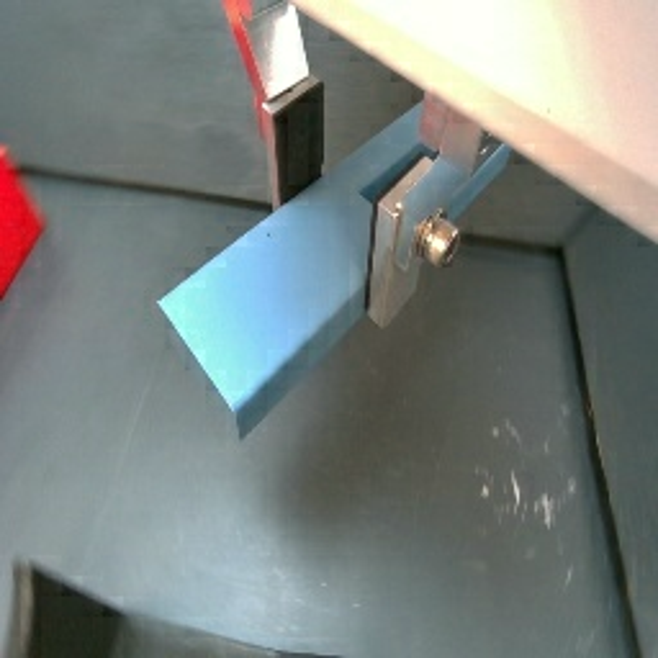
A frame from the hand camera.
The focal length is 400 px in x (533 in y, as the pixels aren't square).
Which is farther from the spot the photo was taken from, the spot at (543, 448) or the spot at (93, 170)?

spot at (93, 170)

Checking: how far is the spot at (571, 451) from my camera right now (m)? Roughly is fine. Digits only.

0.21

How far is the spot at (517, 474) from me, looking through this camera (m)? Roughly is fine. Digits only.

0.21

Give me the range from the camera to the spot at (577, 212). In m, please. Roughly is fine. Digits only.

0.26

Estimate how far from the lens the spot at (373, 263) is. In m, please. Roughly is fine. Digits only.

0.12

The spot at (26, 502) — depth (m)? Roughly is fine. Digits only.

0.21

